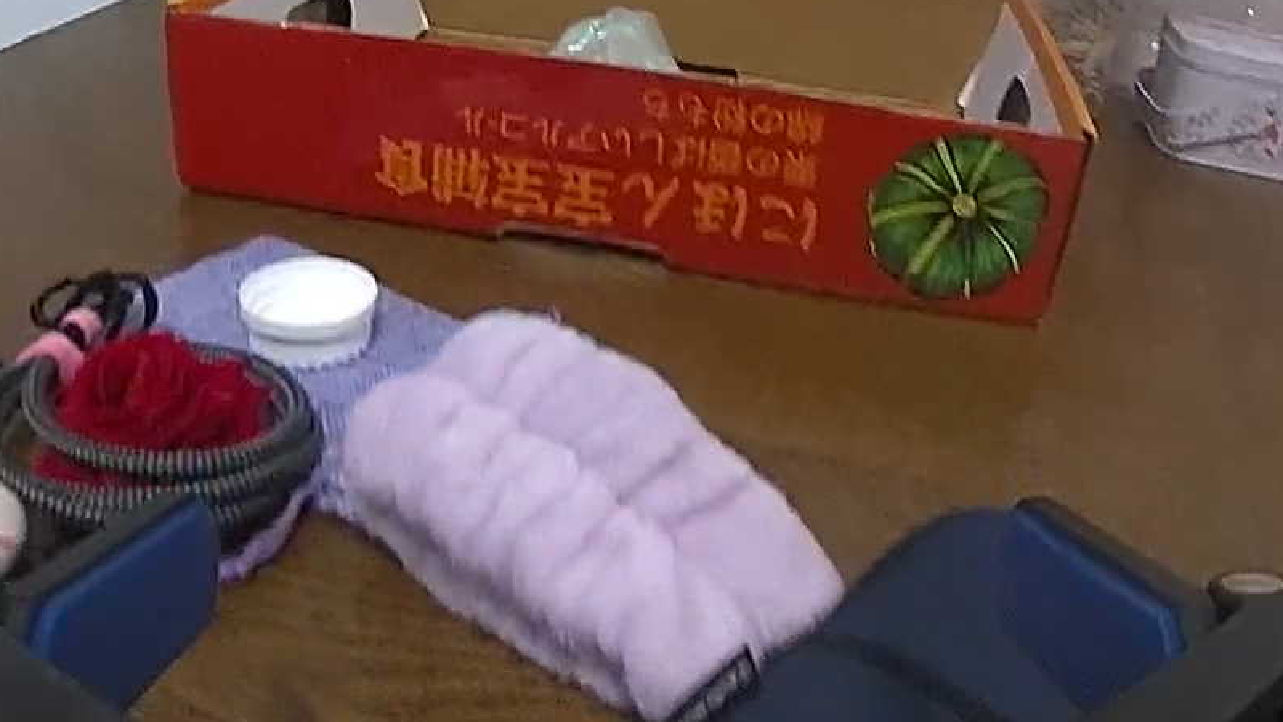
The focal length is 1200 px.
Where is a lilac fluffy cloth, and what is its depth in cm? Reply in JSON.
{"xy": [539, 475], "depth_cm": 23.1}
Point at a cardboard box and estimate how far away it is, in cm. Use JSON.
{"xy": [887, 135], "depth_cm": 37.4}
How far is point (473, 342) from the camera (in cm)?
26.0
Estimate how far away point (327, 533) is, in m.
0.273
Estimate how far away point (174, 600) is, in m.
0.116
